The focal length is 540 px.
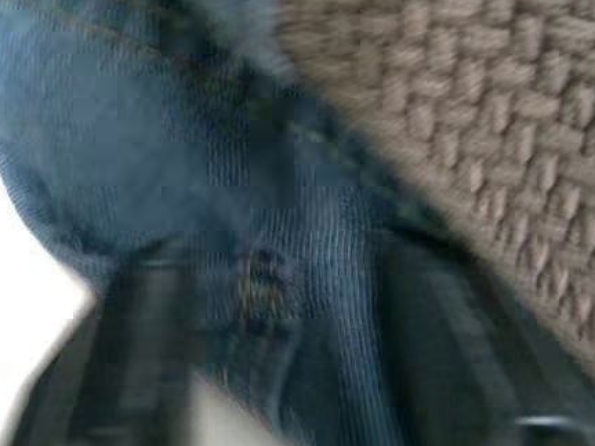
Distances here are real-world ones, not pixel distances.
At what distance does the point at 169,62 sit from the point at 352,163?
0.123ft

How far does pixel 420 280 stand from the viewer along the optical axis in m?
0.076

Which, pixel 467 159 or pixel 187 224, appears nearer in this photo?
pixel 467 159

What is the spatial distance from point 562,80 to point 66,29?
0.083 m

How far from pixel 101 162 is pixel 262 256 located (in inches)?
1.40

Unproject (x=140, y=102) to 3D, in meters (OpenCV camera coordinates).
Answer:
(-0.029, -0.022, 0.096)

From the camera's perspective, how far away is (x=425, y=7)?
65 mm

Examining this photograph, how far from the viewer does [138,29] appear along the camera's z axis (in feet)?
0.308

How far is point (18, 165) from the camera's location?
10.6cm

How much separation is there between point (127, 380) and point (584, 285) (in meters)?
0.058

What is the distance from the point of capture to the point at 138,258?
8.6cm

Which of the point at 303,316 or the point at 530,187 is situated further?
the point at 303,316

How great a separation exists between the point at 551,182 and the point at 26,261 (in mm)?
104

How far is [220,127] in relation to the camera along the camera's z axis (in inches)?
3.84

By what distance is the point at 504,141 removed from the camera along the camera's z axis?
2.70 inches

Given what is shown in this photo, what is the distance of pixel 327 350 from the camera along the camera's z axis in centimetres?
9.5

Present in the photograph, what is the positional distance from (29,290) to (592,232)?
106 millimetres

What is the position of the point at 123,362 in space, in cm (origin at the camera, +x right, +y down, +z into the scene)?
(-2.1, 1.7, 6.4)

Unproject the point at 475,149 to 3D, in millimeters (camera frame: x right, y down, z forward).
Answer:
(22, -9, 69)

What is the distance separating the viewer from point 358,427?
0.092 m
